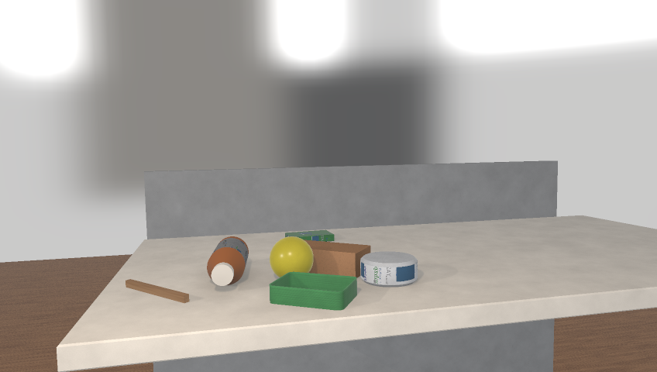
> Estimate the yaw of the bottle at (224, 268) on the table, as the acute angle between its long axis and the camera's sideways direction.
84 deg
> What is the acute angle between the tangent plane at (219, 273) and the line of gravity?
0 deg
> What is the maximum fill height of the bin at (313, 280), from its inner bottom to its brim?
22 mm
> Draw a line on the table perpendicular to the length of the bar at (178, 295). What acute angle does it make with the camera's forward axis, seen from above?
35 deg
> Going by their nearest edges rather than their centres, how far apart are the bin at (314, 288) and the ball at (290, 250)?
9 mm
